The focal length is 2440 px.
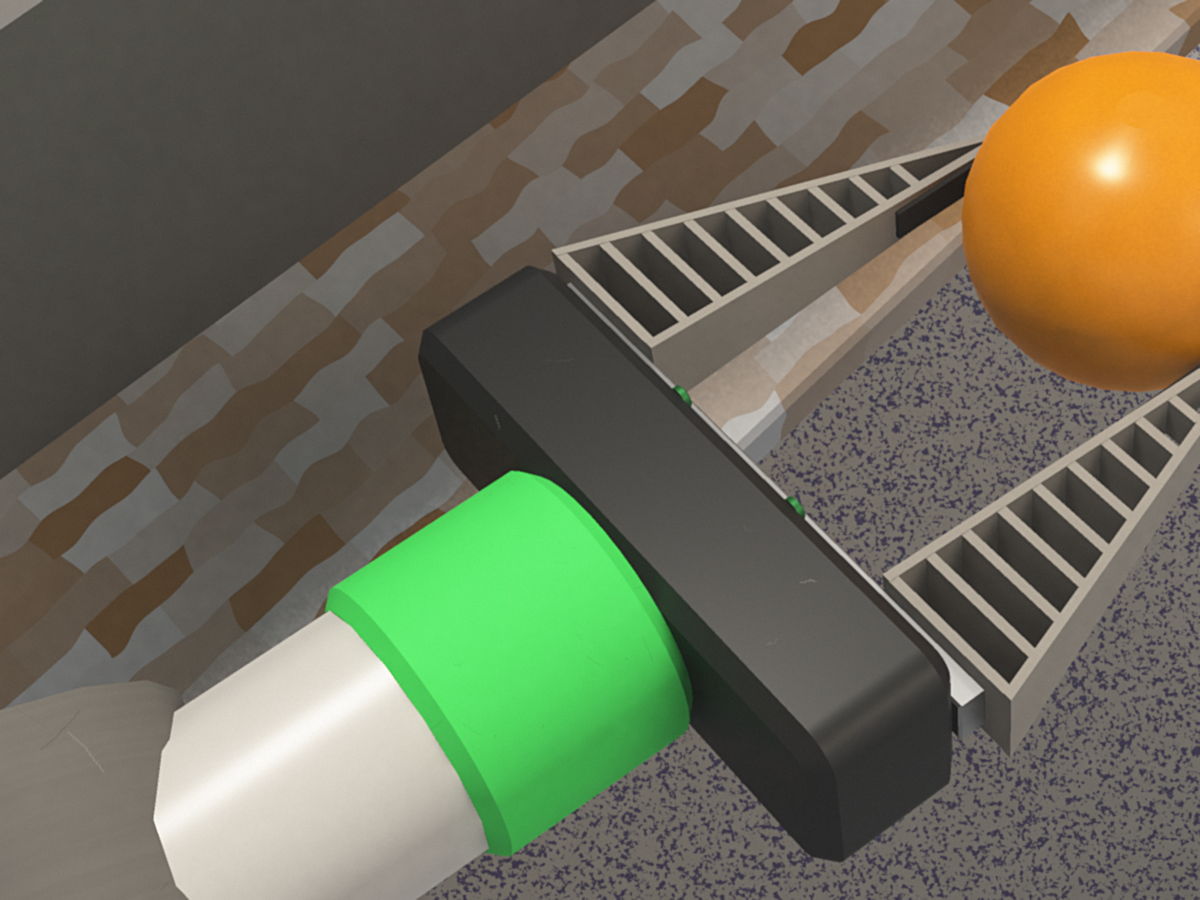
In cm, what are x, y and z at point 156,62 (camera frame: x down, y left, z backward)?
(-7.5, 8.6, -47.3)

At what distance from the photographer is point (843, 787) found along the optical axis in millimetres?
411

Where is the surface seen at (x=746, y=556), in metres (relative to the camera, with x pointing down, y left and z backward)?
(0.019, -0.026, -0.428)

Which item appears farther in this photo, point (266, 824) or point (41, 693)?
point (41, 693)

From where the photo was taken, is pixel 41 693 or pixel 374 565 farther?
pixel 41 693

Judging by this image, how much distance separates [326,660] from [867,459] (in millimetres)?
889

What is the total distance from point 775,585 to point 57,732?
0.124 metres

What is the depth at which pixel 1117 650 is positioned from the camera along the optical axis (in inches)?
49.54

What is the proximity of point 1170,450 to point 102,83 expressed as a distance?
8.37 inches

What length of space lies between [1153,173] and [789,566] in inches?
4.06

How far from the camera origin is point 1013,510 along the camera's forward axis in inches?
17.58

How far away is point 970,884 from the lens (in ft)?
4.005

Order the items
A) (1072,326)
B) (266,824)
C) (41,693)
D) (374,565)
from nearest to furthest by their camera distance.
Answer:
(266,824) → (374,565) → (1072,326) → (41,693)

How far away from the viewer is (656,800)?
1233mm

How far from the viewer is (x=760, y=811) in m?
1.231

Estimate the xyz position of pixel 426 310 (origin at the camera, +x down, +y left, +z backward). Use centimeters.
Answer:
(-3.4, 4.2, -59.4)

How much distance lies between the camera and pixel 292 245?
0.587m

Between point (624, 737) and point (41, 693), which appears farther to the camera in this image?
point (41, 693)

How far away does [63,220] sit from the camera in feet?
1.636

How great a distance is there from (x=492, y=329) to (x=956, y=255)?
18.1 centimetres

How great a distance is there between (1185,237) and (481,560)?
144 millimetres

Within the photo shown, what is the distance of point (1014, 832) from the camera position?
1229 millimetres

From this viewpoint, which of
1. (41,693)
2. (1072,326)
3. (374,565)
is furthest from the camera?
(41,693)
